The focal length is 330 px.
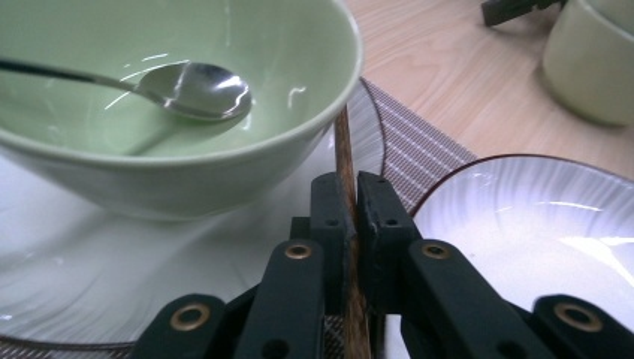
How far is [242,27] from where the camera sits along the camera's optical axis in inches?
6.13

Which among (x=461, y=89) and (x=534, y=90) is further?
(x=534, y=90)

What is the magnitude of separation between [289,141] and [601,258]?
163 mm

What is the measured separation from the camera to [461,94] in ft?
0.781

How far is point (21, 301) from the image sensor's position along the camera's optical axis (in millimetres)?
111

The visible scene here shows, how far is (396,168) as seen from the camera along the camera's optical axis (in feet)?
0.596

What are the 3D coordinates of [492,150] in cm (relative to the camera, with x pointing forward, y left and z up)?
(20.8, -11.3, 1.9)

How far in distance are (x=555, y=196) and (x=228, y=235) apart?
15.2cm

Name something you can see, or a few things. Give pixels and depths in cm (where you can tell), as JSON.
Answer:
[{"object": "thin brown chopstick", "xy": [344, 142]}, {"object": "white plate", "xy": [135, 262], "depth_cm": 12.6}, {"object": "green bowl", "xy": [172, 112]}, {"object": "metal spoon", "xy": [196, 90], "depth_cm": 15.6}]

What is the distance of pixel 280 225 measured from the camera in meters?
0.146

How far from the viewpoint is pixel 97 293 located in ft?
0.384

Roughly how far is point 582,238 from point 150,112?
219 millimetres

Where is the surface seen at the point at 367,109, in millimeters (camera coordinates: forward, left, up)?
(158, -24, 34)

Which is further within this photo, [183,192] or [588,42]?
[588,42]

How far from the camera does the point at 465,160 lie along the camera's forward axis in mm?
197

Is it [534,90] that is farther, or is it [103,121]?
[534,90]

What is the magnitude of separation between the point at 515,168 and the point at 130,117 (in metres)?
0.182

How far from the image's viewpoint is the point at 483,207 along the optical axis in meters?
0.145
